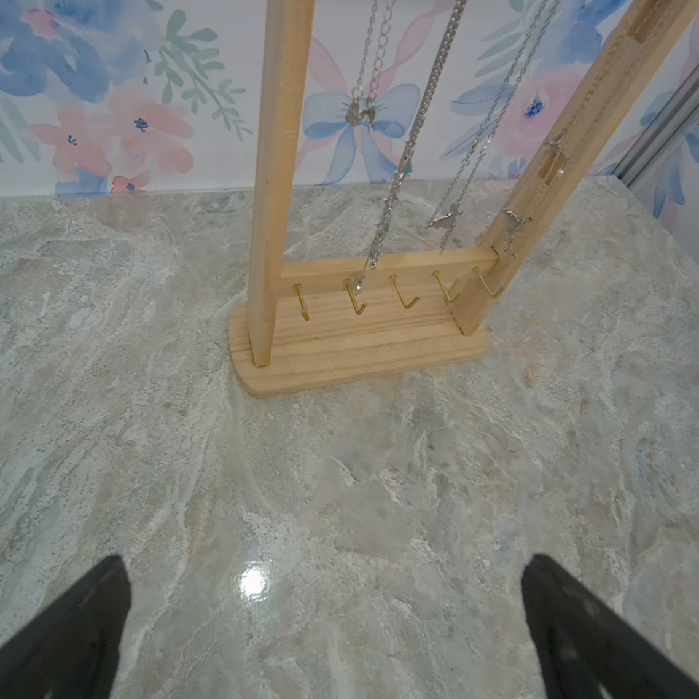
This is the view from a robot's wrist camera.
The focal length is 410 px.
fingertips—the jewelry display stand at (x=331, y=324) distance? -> Measured at the fingertips, my distance to the jewelry display stand is 29.6 cm.
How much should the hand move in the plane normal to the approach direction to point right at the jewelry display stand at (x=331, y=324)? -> To line the gripper up with the jewelry display stand at (x=331, y=324) in its own frame, it should move 0.2 cm right and 7.6 cm down.
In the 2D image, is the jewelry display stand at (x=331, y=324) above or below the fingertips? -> In the 2D image, the jewelry display stand at (x=331, y=324) is above the fingertips.
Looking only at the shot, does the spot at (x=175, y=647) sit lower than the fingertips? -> Yes.
